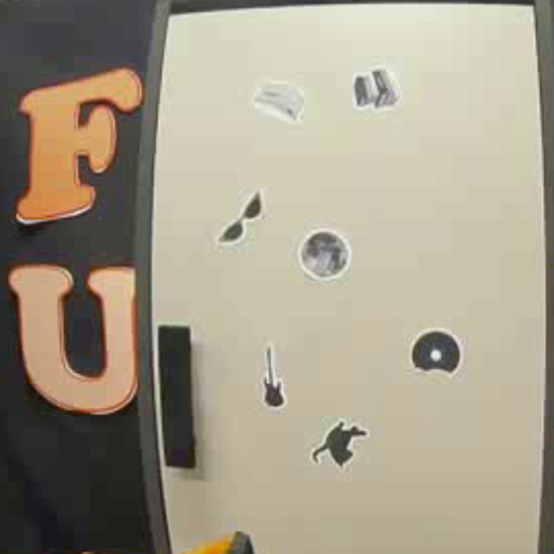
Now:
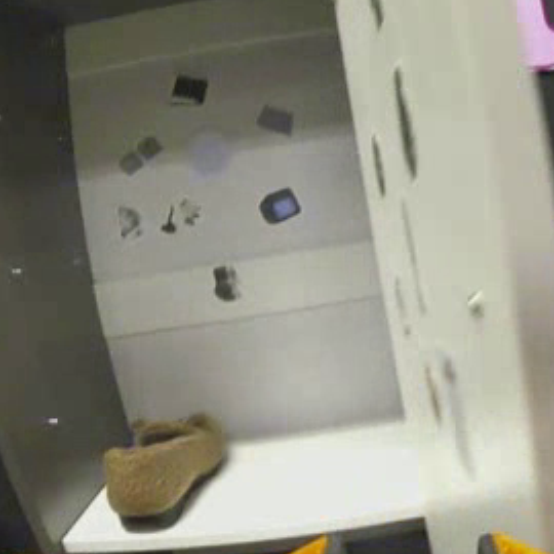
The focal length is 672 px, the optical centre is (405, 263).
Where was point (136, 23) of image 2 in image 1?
hidden
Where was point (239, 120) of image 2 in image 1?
hidden
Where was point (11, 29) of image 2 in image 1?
hidden
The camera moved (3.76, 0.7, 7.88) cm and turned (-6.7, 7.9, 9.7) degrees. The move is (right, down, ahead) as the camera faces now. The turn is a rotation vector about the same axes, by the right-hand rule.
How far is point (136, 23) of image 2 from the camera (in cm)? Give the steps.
Same point in image 1: hidden, so can't triangulate
Depth by eye ≈ 75.1 cm
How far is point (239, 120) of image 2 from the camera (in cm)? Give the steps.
Same point in image 1: hidden, so can't triangulate
Depth by eye ≈ 77.4 cm
